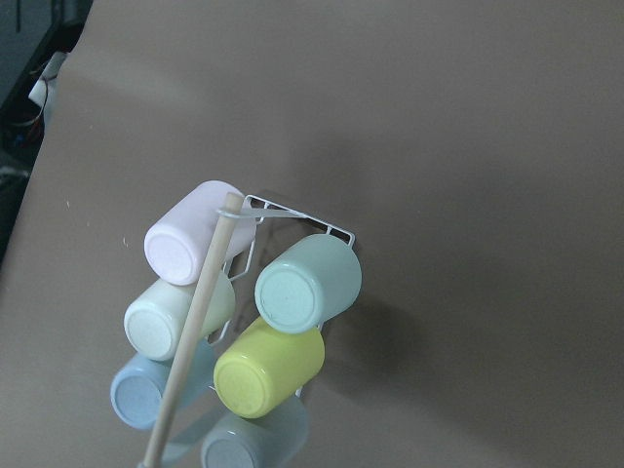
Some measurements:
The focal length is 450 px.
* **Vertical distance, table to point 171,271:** 171 mm
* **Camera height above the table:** 445 mm
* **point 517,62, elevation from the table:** 0 mm
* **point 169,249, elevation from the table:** 176 mm
